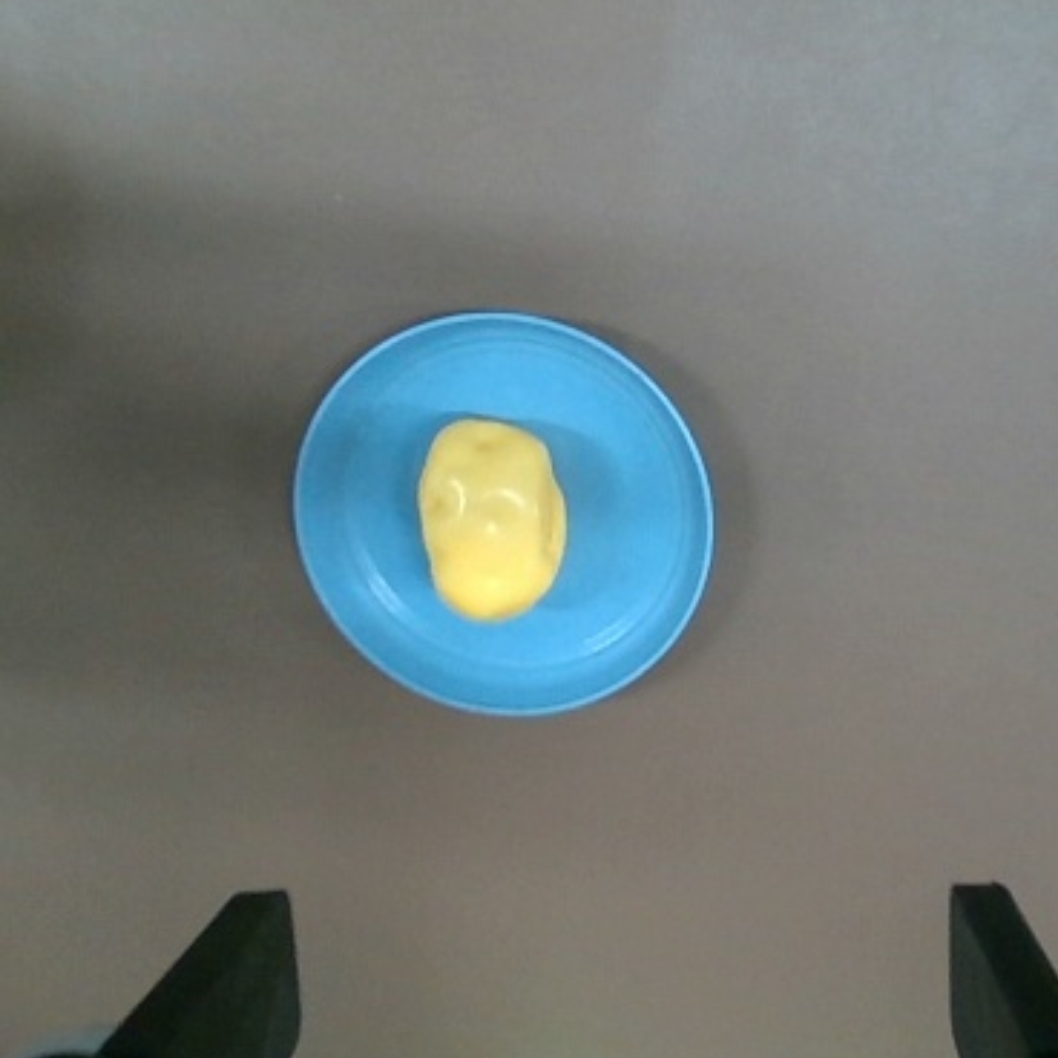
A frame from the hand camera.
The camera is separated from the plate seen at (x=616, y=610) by 54.8 cm.
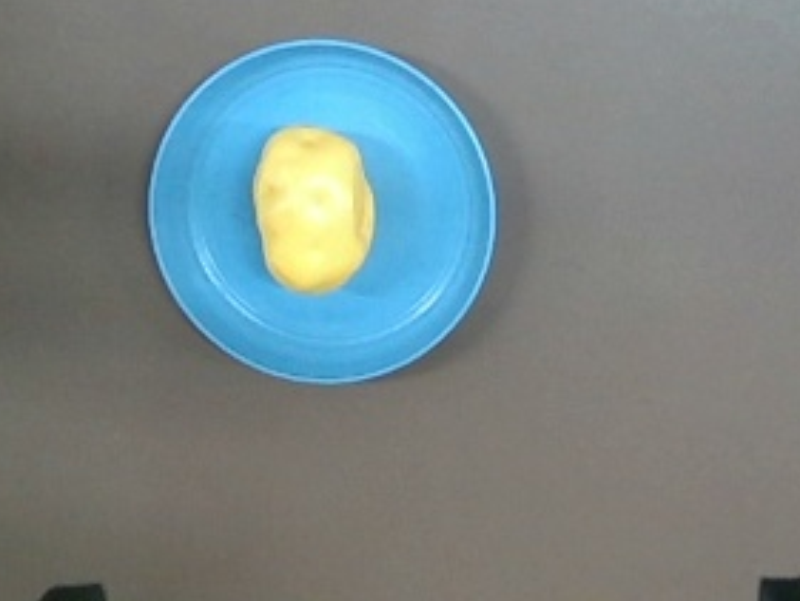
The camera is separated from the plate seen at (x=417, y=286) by 64.8 cm.
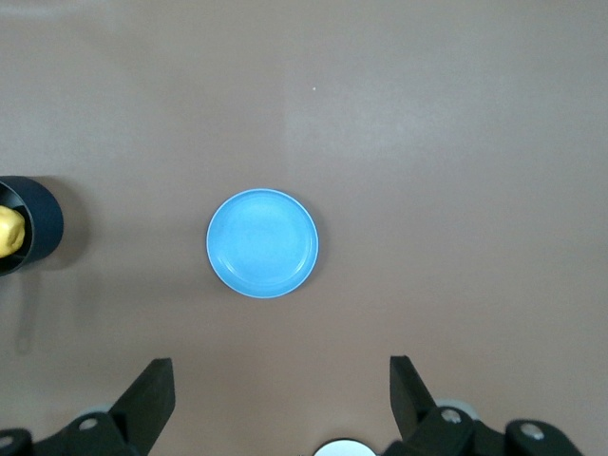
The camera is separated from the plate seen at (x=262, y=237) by 66.8 cm.
